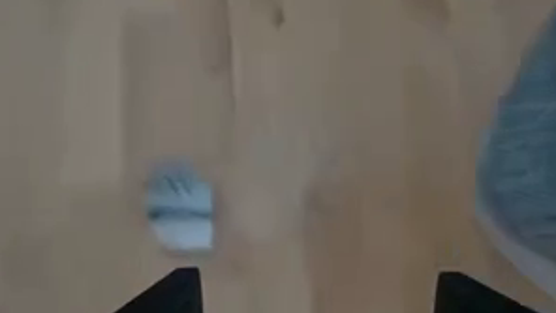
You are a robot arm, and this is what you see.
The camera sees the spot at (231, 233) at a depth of 429 millimetres.
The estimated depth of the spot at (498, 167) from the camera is 238 millimetres.
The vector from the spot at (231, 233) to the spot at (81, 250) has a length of 106 millimetres.
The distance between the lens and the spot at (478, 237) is 438 millimetres.
